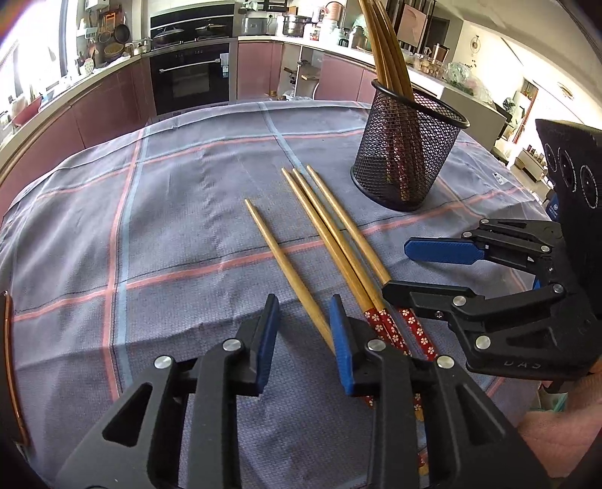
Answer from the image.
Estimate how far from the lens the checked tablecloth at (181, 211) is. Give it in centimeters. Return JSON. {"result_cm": 16.2}
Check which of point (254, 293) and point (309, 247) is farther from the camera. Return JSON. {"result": "point (309, 247)"}
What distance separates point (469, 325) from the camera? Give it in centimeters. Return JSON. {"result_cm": 8.1}
